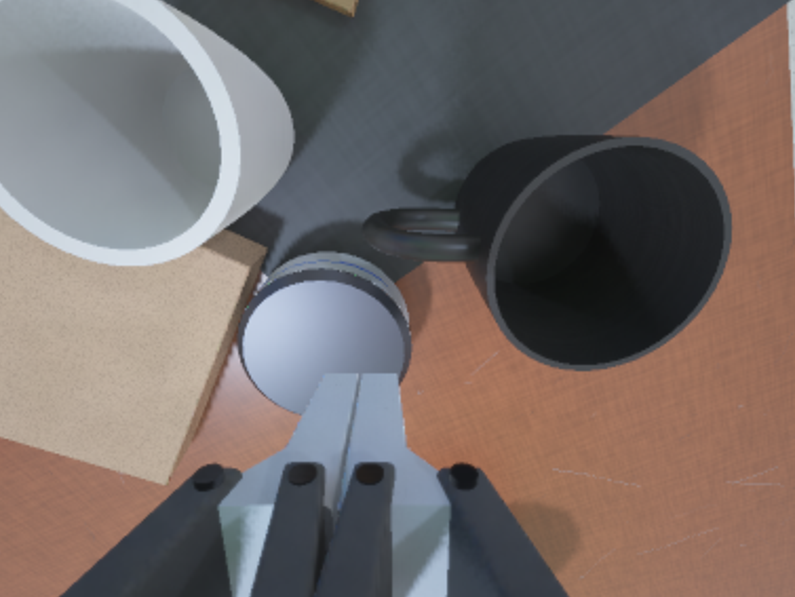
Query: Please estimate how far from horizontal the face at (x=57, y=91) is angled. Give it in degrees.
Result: About 89°.
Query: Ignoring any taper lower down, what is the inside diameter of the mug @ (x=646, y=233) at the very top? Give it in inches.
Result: About 3.0 inches.
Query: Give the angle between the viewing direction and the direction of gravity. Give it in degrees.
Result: About 24°.
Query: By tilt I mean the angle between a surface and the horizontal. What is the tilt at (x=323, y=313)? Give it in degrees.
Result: About 0°.
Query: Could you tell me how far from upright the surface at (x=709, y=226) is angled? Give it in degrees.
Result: About 0°.
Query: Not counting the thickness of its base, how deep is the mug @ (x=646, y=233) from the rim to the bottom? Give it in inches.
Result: About 2.9 inches.
